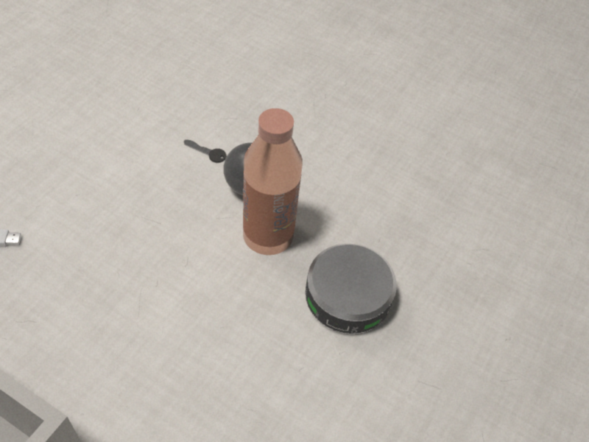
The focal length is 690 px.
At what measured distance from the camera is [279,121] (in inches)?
22.78

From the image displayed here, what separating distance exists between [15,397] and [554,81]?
73.6cm

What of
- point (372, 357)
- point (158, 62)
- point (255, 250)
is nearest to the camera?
point (372, 357)

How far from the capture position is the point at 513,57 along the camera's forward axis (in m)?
0.91

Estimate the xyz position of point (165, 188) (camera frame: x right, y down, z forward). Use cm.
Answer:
(-13.9, -3.5, 73.8)

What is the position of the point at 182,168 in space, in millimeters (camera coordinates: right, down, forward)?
(-124, -58, 756)

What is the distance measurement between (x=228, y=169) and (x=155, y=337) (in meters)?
0.19

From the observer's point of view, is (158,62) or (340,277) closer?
(340,277)

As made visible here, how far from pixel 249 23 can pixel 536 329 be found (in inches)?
20.92

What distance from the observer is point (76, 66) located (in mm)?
839

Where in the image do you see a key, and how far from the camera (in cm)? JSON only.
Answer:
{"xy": [211, 153], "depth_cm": 76.8}

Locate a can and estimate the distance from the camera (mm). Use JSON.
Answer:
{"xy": [350, 288], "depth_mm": 640}

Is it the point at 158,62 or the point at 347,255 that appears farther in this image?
the point at 158,62

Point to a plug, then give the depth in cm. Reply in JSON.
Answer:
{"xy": [9, 238], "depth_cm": 67.9}

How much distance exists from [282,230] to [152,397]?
196mm

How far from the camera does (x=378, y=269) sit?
0.66m

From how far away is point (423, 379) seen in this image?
0.63 meters

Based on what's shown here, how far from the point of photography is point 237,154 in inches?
27.69

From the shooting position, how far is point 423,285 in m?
0.69

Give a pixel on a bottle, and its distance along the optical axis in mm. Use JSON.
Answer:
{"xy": [272, 184], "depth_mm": 606}

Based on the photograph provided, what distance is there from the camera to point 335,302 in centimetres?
63.0
